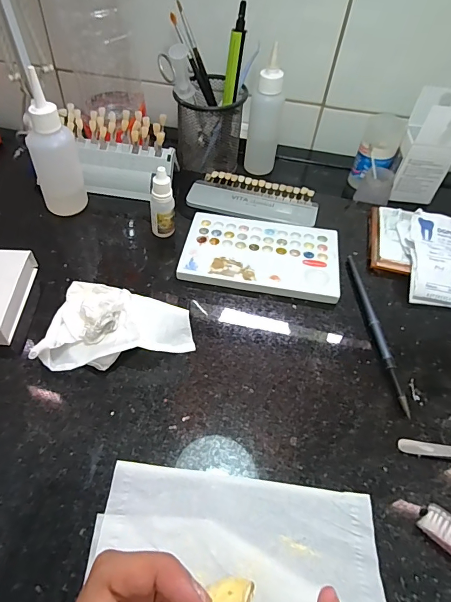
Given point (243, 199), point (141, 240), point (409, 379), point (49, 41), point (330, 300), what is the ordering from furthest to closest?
1. point (49, 41)
2. point (243, 199)
3. point (141, 240)
4. point (330, 300)
5. point (409, 379)

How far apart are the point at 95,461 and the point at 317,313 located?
0.748 ft

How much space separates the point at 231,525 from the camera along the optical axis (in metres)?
0.250

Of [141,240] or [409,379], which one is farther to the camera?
[141,240]

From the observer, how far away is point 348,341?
0.354 metres

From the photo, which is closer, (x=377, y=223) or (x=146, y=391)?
(x=146, y=391)

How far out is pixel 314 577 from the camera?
0.784 ft

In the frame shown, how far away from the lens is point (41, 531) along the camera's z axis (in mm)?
241

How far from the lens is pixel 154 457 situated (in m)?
0.276

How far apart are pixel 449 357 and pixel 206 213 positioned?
268mm

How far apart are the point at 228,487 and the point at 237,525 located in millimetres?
23

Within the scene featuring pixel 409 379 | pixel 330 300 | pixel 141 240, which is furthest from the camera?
pixel 141 240

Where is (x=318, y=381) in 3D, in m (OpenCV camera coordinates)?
(0.074, 0.065, 0.327)

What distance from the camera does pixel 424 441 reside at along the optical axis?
0.303 m

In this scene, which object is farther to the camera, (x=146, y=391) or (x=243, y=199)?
(x=243, y=199)

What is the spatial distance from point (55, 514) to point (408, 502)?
234 mm

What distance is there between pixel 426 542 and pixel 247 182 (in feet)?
1.257

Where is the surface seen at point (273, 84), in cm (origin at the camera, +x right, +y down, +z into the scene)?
(5.4, -24.8, 45.6)

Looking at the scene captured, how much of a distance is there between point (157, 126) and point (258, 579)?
418 mm

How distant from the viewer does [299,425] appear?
302mm

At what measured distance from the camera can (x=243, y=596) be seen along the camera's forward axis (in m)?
0.159

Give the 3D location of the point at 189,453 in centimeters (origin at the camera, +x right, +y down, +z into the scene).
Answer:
(-2.7, 10.9, 28.0)

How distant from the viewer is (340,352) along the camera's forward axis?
0.345 metres
